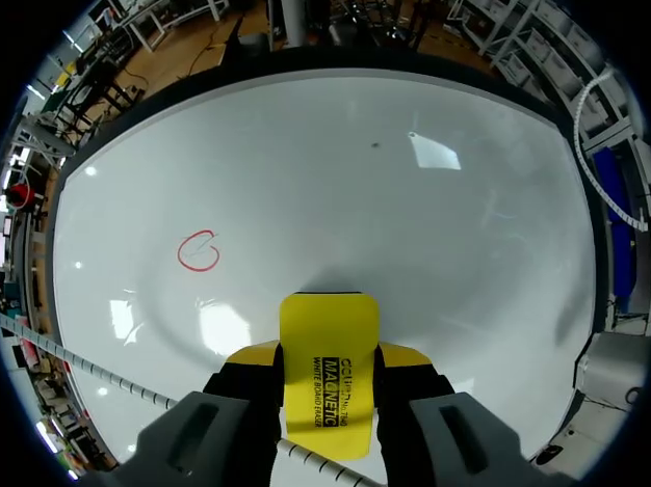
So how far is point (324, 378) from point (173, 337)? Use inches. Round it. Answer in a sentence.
A straight line from point (324, 378) to point (173, 337) would be 5 inches long.
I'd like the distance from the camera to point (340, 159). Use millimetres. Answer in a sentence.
Point (340, 159) has a depth from the camera of 147 millimetres.
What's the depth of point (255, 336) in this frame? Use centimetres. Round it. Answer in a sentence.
The camera is separated from point (255, 336) by 13 centimetres.
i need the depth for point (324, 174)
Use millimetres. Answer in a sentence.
The estimated depth of point (324, 174) from the camera is 145 millimetres.
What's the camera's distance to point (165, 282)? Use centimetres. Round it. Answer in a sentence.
The distance from the camera to point (165, 282) is 14 centimetres.
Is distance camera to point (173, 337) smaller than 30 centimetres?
yes
